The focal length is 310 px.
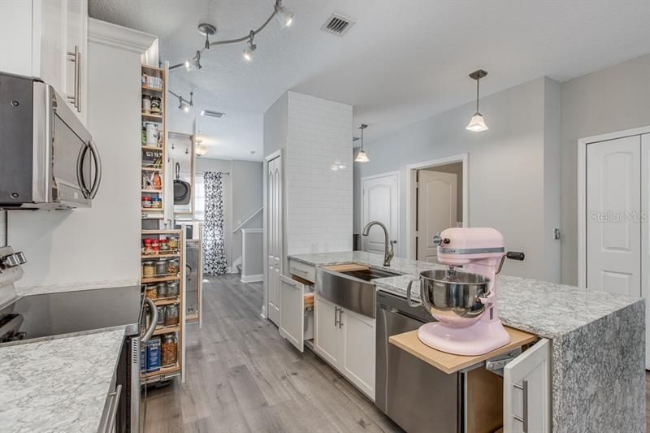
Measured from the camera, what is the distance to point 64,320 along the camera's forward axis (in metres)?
1.19

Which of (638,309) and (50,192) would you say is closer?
(50,192)

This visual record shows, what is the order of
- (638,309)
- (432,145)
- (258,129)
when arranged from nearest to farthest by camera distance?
(638,309), (432,145), (258,129)

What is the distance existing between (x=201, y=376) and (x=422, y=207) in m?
3.58

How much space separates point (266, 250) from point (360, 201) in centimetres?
241

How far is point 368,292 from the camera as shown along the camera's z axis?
205cm

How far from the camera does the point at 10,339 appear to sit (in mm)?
1006

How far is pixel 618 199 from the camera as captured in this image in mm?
2730

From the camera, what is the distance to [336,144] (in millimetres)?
3709

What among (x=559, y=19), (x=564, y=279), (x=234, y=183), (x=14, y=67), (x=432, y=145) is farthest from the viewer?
(x=234, y=183)

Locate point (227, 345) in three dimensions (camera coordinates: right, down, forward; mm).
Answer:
(-973, 1294, 3068)

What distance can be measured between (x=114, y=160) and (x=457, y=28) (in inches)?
99.2

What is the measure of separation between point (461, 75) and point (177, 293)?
3.18m

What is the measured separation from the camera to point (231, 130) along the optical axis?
495cm

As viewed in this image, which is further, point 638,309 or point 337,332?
point 337,332

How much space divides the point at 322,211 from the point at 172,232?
5.84 ft

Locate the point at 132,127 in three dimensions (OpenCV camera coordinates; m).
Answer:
(-1.25, -0.58, 1.99)

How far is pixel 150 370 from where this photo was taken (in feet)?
7.06

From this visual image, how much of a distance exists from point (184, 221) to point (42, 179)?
284 centimetres

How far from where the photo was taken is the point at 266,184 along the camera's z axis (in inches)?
159

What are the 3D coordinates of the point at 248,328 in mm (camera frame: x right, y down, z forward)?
(-888, 1297, 3543)

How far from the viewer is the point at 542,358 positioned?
1.11m

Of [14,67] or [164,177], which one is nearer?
[14,67]
